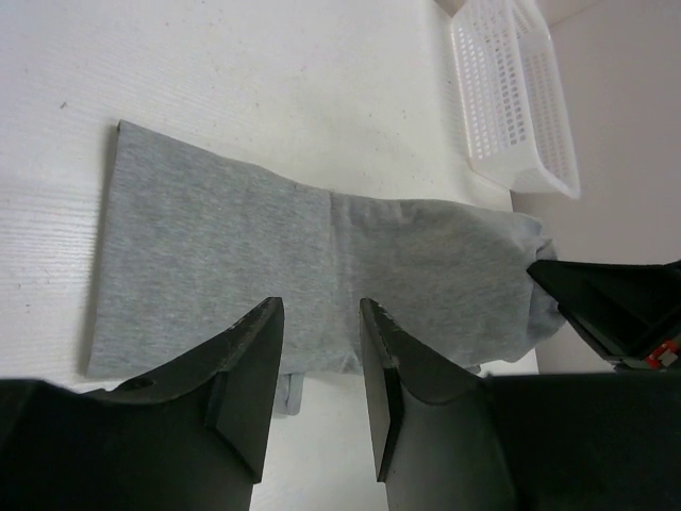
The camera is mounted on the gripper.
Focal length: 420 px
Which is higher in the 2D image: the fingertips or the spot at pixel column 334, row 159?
In the 2D image, the spot at pixel column 334, row 159 appears higher than the fingertips.
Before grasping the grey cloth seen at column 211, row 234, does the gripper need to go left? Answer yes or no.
yes
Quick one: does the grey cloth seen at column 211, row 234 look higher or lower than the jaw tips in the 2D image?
The grey cloth seen at column 211, row 234 is higher in the 2D image.
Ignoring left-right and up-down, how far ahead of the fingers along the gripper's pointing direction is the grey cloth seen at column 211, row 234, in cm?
About 12.0 centimetres along the axis.
